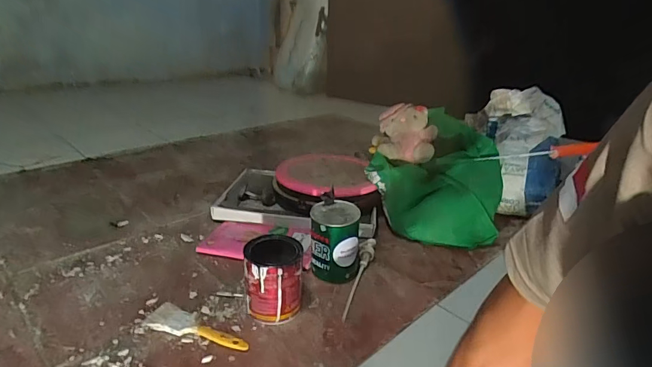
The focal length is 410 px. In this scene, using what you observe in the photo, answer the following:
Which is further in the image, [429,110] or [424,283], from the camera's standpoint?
[429,110]

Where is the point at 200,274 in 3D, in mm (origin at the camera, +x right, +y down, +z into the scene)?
(-256, 185, 848)

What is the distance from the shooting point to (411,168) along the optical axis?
105.1 centimetres

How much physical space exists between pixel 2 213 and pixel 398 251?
3.222ft

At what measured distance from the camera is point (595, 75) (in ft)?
4.084

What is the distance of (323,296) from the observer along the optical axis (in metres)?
0.806

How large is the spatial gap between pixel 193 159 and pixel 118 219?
1.353ft

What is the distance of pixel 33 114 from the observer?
170.6 cm

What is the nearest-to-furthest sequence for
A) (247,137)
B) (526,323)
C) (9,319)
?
(526,323), (9,319), (247,137)

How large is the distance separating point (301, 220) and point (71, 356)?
53.0 centimetres

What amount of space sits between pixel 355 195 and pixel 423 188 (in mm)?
171

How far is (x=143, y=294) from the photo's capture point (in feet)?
2.530

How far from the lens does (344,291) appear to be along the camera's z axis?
2.693 ft

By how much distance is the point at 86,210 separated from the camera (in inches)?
42.37

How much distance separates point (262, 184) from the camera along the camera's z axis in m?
1.154

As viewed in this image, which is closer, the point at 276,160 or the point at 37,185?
the point at 37,185

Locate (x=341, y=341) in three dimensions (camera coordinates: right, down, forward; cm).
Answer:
(2.7, 26.7, 69.9)

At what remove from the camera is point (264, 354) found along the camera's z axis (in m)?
0.666

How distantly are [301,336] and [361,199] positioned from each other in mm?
422

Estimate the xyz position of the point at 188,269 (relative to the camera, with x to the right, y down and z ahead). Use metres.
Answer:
(-0.284, 0.178, 0.858)

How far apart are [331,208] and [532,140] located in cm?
68.0

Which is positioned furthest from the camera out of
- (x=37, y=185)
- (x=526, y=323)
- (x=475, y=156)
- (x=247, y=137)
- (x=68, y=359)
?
(x=247, y=137)

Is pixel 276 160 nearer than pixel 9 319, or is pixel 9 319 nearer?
pixel 9 319
